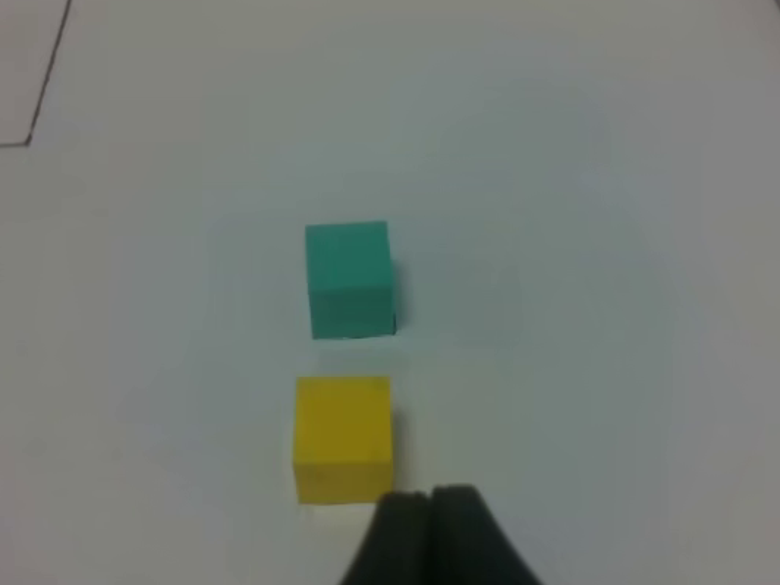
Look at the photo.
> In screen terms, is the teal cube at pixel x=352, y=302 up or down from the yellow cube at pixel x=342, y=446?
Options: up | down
up
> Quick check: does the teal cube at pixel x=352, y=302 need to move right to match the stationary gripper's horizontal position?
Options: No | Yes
Yes
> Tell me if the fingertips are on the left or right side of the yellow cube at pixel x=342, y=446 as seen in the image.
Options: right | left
right
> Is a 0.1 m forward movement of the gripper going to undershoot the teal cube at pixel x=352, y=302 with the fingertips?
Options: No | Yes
Yes
